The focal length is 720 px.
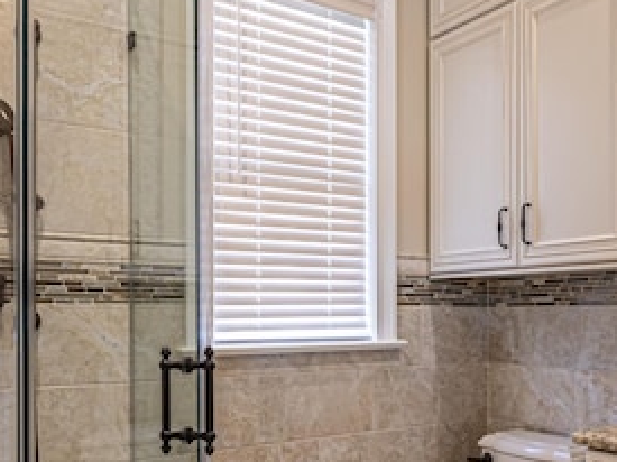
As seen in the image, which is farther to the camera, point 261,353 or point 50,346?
point 261,353

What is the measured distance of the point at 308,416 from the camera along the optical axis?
2.49 metres

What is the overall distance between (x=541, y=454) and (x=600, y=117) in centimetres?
112

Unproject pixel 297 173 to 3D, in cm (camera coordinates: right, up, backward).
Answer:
(-3, 20, -262)

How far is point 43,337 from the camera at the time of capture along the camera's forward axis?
1.98m

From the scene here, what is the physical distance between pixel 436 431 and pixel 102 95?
170 centimetres

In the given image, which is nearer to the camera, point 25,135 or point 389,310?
point 25,135

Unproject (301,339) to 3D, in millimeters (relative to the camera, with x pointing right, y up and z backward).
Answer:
(-21, -392, -2563)

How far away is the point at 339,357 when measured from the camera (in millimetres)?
2576

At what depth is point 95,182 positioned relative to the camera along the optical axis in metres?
2.12

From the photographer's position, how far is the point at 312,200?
265 cm

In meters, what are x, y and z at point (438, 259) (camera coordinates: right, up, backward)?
(0.50, -0.11, -2.74)

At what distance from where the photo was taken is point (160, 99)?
83.0 inches

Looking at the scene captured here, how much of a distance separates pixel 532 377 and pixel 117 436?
155 centimetres

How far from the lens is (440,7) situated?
284 centimetres

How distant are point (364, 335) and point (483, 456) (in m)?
0.64

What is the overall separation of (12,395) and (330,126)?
1413 mm

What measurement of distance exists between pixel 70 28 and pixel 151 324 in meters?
0.83

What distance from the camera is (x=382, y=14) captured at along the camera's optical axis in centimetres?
283

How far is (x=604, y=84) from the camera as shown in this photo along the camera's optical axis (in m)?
2.19

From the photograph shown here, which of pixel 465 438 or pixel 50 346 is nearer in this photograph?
pixel 50 346
